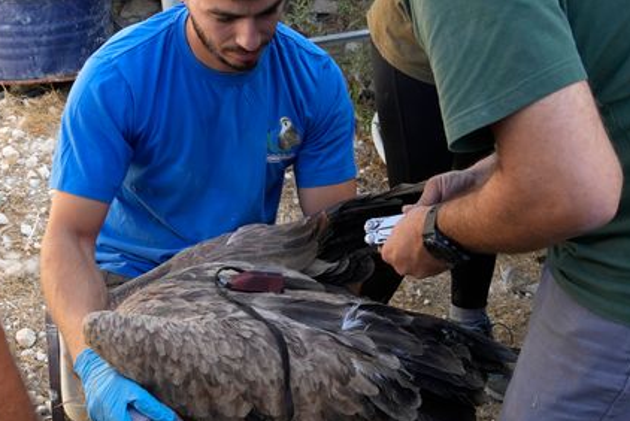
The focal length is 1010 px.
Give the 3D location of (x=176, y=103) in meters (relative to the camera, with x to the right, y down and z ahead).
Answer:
(-0.37, -0.28, 2.69)

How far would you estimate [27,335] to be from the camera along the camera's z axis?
403 cm

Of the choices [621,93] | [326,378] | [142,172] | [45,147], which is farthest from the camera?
[45,147]

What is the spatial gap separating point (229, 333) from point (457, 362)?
53 centimetres

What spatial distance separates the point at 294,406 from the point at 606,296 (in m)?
0.71

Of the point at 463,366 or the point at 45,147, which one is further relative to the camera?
the point at 45,147

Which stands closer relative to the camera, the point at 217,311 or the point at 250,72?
the point at 217,311

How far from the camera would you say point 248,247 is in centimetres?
260

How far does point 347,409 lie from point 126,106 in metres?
0.99

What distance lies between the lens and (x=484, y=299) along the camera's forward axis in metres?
3.94

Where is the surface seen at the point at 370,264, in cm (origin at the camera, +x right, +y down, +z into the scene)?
(15, 14, 263)

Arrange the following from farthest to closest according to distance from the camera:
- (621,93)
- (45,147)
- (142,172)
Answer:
(45,147), (142,172), (621,93)

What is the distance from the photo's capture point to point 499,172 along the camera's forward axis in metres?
1.77

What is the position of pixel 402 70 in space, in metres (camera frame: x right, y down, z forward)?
(0.28, -0.44, 3.25)

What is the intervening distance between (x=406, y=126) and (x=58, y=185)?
141 cm

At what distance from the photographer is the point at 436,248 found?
2061mm

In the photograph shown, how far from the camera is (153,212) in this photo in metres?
2.81

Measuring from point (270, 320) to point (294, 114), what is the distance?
2.53 feet

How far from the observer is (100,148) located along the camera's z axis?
2581 mm

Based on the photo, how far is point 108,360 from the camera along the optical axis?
7.23 feet

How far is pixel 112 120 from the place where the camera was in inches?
102

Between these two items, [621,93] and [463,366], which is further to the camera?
[463,366]

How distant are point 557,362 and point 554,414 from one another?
106 millimetres
